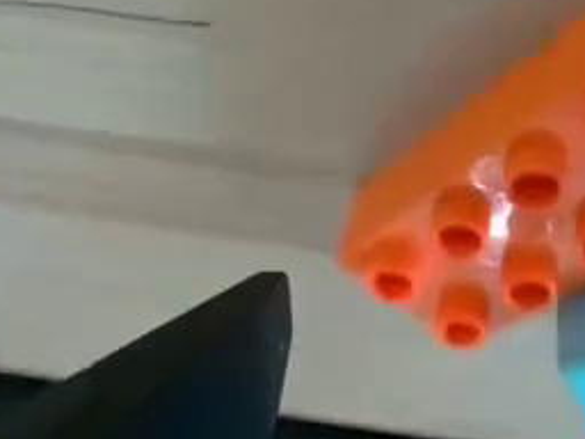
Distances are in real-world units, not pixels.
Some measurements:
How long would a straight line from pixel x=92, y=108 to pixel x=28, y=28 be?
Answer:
1.7 cm
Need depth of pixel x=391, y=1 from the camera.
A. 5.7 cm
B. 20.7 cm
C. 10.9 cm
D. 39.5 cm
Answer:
C.
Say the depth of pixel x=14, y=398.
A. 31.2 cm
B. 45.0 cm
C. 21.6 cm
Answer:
C.
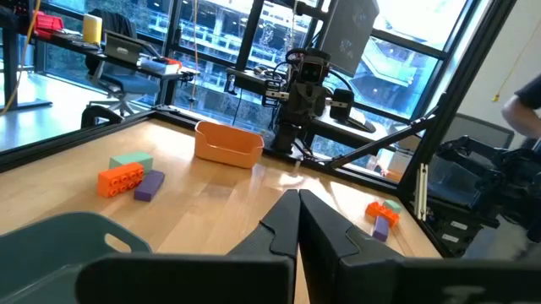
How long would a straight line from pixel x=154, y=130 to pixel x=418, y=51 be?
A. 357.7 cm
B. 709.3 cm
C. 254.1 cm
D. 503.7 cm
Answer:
A.
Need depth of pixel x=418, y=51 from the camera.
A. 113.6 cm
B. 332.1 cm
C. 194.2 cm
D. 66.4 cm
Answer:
B.
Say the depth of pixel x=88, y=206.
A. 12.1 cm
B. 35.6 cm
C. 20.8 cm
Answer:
B.
